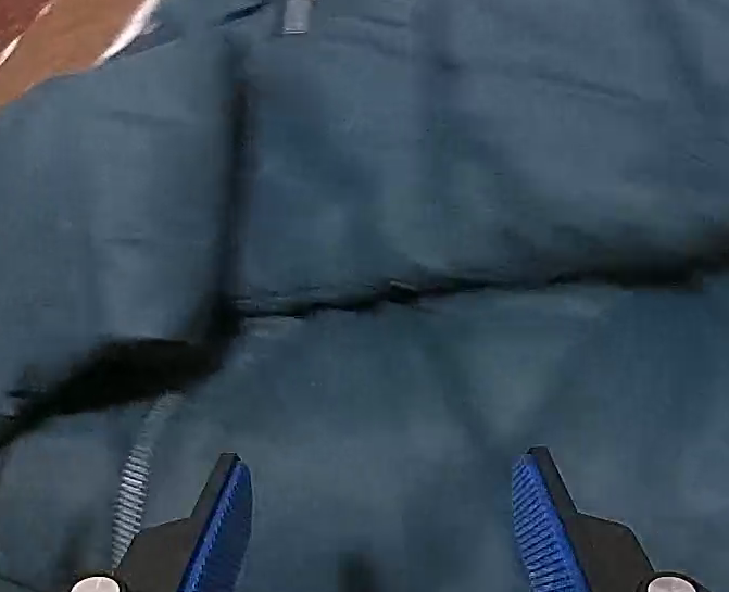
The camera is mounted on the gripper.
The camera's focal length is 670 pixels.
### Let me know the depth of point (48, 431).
around 24.1 cm

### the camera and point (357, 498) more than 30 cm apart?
nope

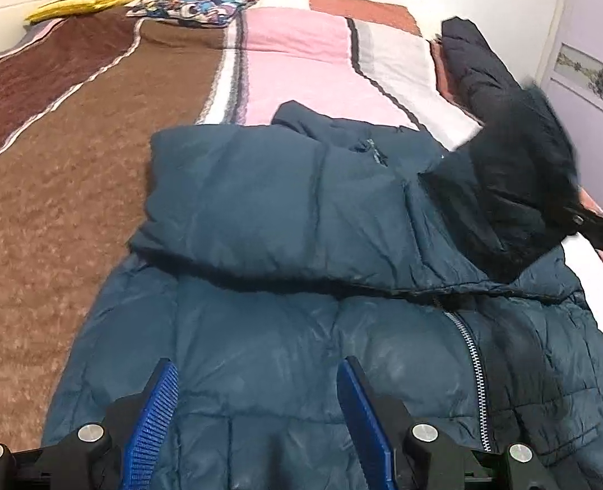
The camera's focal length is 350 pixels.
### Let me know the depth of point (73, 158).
around 33.4 cm

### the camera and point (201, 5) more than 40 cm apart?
yep

